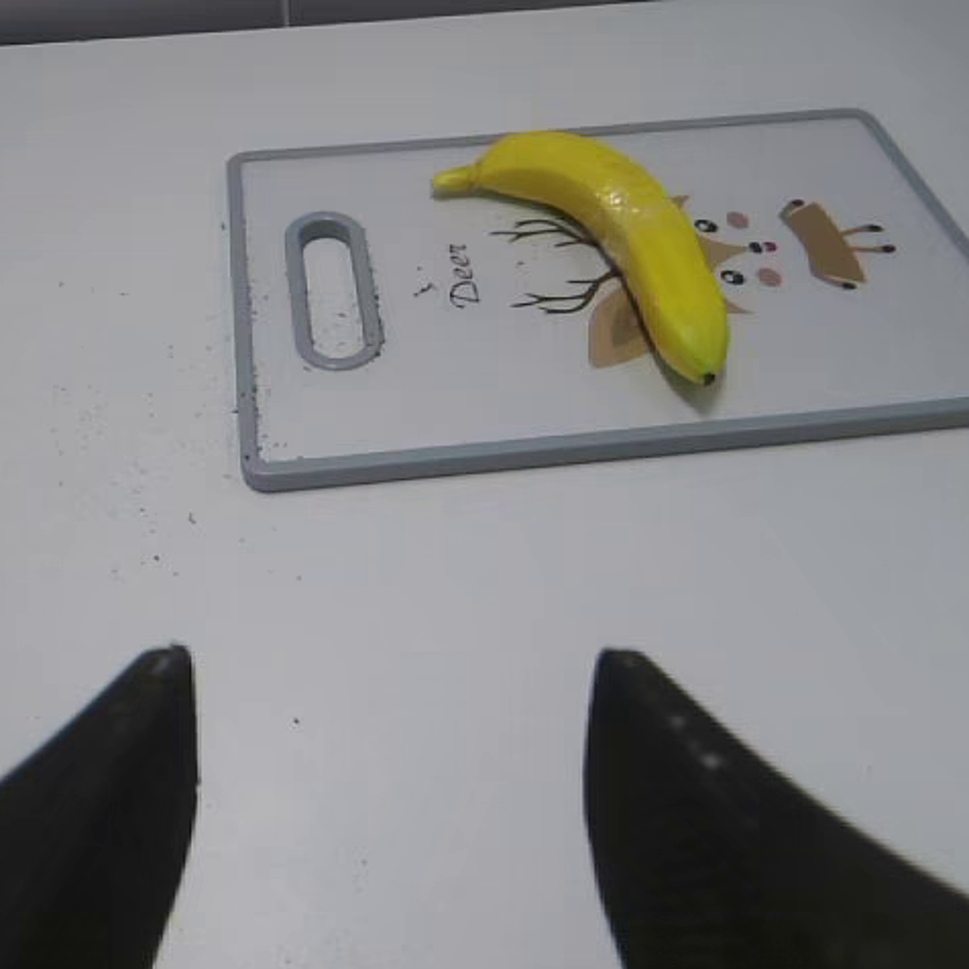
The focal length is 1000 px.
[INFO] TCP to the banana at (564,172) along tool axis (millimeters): 400
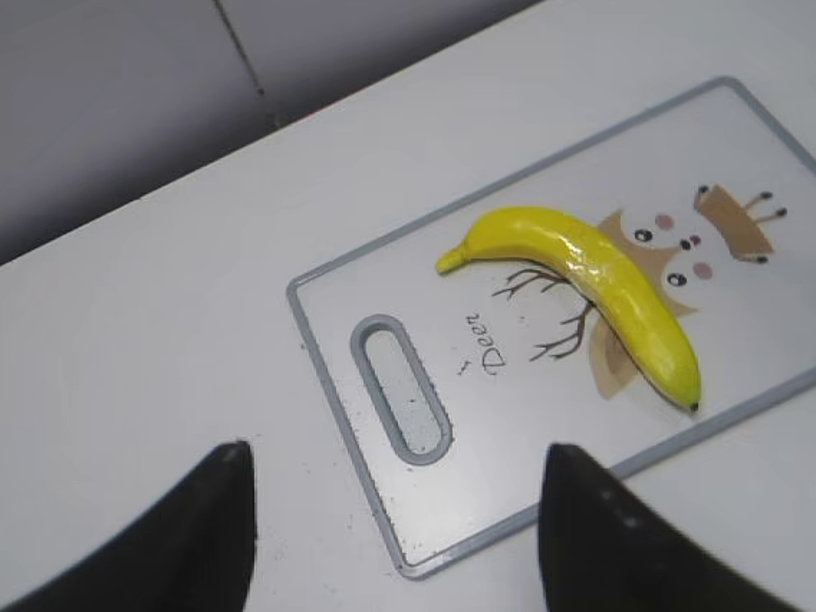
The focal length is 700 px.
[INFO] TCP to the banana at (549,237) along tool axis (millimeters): 336
